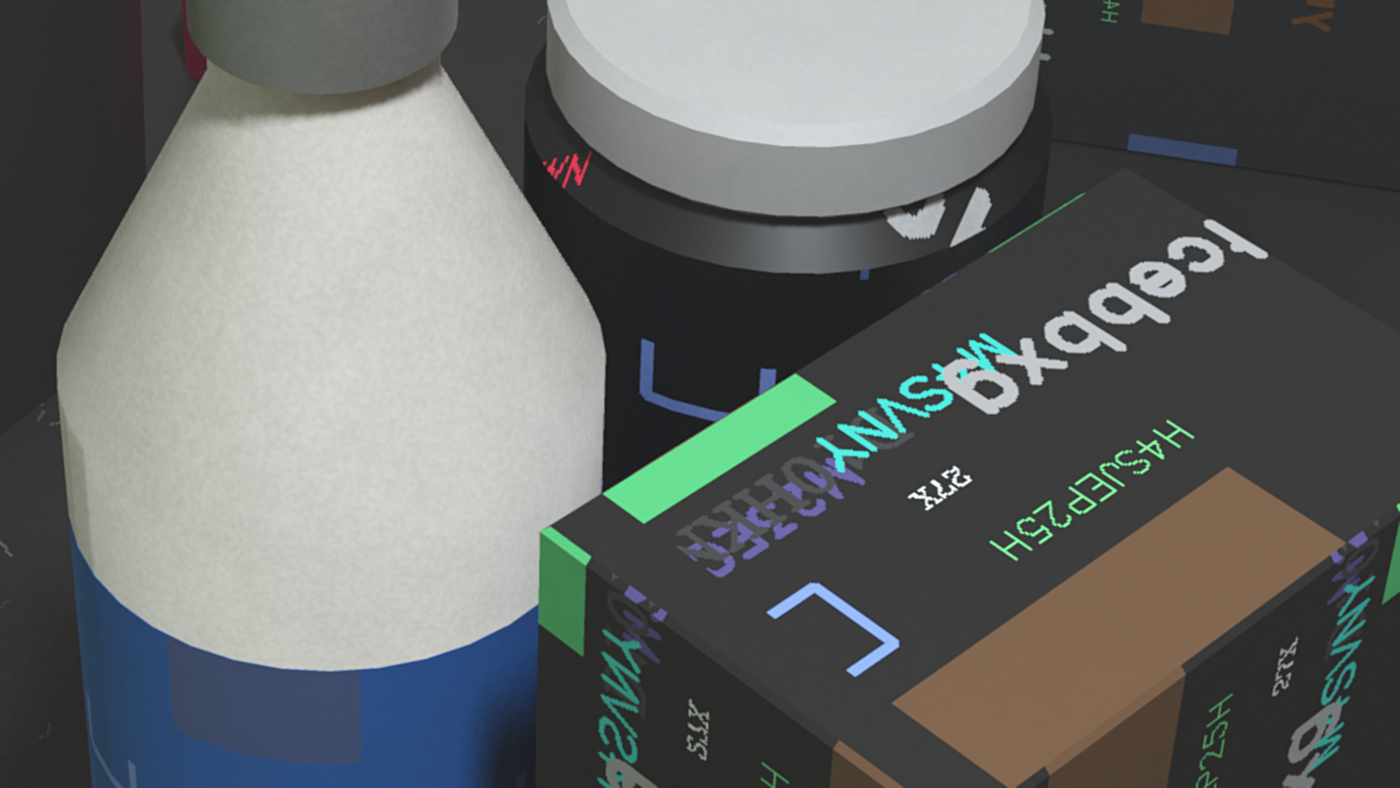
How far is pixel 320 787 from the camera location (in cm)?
46.7

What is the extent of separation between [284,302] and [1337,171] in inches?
13.55

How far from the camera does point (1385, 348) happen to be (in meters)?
0.452

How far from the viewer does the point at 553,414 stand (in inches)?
17.82

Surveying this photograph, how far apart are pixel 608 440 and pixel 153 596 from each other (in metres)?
0.090

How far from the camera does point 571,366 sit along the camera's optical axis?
17.98 inches

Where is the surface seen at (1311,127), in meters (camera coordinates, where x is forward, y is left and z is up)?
(0.729, -0.114, 0.050)

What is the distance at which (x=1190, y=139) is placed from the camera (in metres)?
0.736

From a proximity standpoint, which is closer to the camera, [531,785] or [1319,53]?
[531,785]

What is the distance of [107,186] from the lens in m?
0.671

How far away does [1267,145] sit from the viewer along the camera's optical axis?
0.733 m

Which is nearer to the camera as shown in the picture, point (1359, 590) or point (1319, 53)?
point (1359, 590)

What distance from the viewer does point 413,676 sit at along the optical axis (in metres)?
0.458

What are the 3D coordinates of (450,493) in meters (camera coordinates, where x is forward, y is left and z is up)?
(0.444, 0.028, -0.011)

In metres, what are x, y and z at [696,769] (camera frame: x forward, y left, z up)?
(0.423, 0.000, -0.041)

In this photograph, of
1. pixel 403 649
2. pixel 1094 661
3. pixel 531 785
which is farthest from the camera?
pixel 531 785

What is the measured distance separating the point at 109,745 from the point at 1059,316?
13.0 cm

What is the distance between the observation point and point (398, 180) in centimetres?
43.3

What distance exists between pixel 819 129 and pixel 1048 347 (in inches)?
2.09

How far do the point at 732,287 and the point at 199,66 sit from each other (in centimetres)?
26.8

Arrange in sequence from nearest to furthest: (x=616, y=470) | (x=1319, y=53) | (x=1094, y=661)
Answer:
(x=1094, y=661) → (x=616, y=470) → (x=1319, y=53)

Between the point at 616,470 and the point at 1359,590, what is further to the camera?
the point at 616,470
